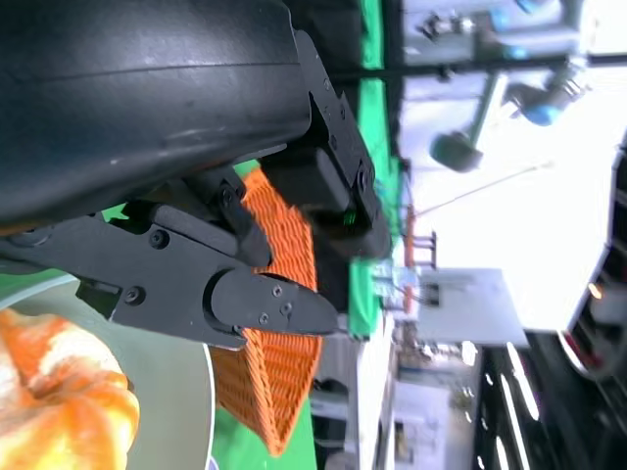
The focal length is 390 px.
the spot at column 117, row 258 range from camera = 0.079 m
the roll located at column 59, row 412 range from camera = 0.149 m
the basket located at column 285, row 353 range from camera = 0.508 m
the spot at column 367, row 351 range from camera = 1.137 m
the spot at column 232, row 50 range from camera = 0.071 m
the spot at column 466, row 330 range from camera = 1.295 m
